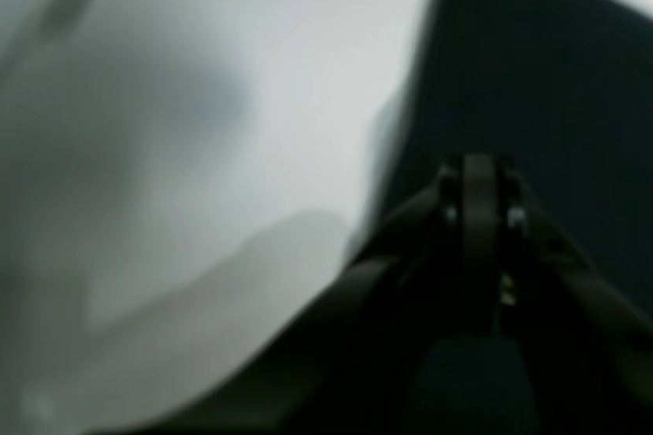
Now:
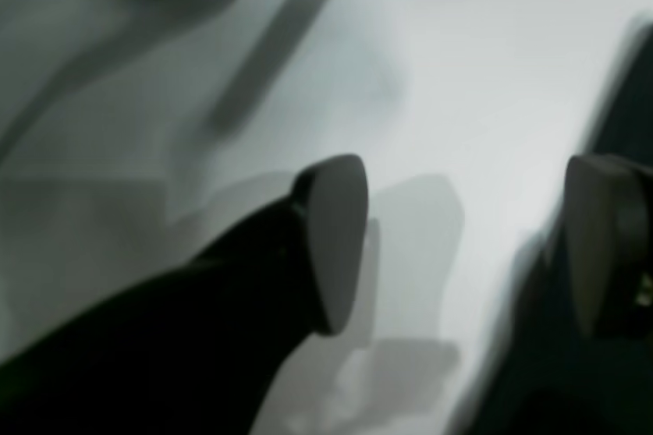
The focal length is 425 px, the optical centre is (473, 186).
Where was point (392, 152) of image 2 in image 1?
[294, 5]
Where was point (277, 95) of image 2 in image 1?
out of view
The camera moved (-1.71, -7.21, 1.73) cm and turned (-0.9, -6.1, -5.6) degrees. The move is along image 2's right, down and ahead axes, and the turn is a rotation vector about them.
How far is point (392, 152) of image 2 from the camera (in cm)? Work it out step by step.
In image 1: (294, 5)
Lens distortion: small
Corrected for the turn = (294, 5) rotated by (0.9, 6.1, 5.6) degrees = (362, -10)
Disparity in y = -10 − 152 = -162 px
Pixels from centre = -10 − 186 = -196 px
Depth = (focal length × move down − pixels from centre × move ahead) / disparity = (425 × (-7.21) − (-196) × 1.73) / (-162) = (-3064.25 − (-339.08)) / (-162) = -2725.17 / (-162) = 16.8 cm
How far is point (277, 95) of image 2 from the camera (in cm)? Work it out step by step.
In image 1: out of view, so can't triangulate
Depth ≈ 15.6 cm
